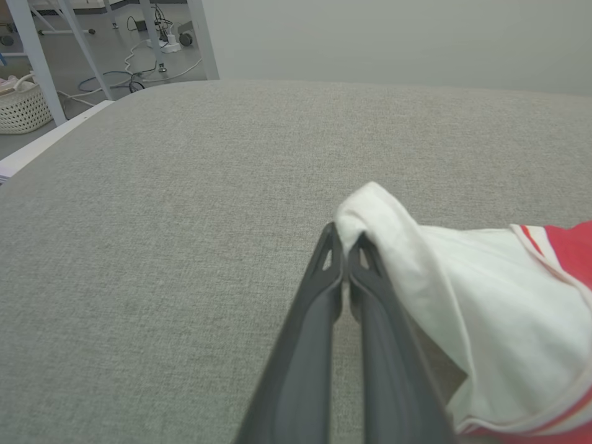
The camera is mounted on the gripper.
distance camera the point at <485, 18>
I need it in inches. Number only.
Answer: 18.8
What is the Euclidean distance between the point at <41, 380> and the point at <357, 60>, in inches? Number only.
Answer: 25.0
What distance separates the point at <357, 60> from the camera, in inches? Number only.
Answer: 23.0
